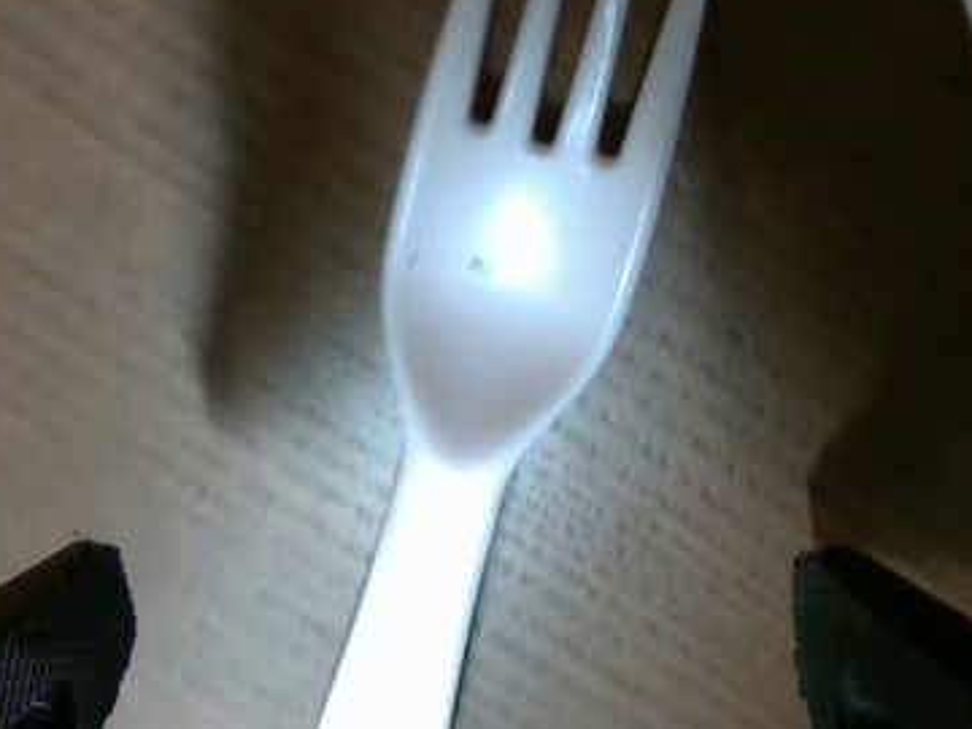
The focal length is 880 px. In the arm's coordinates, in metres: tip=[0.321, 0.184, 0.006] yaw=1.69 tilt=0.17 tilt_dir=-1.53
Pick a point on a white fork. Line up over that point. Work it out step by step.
White fork: pixel (506, 257)
Going straight down, the gripper lands at: (460, 499)
Error right in the picture ≈ 0.004 m
Error up in the picture ≈ 0.034 m
Picture right, in the arm's axes = (cos(yaw), sin(yaw)) = (cos(1.69), sin(1.69)) = (-0.119, 0.993)
Picture up, in the arm's axes = (-sin(yaw), cos(yaw)) = (-0.993, -0.119)
Move = error right × picture right + error up × picture up = 0.004 × (-0.119, 0.993) + 0.034 × (-0.993, -0.119) = (-0.034, 0.000) m
Target = tip + move = (0.321, 0.184) + (-0.034, 0.000) = (0.287, 0.184) m
Length of the move = √((-0.034)² + 0.000²) = 0.034 m
Lined up before moving (within 0.02 m)? 0.034 ≥ 0.02, so no
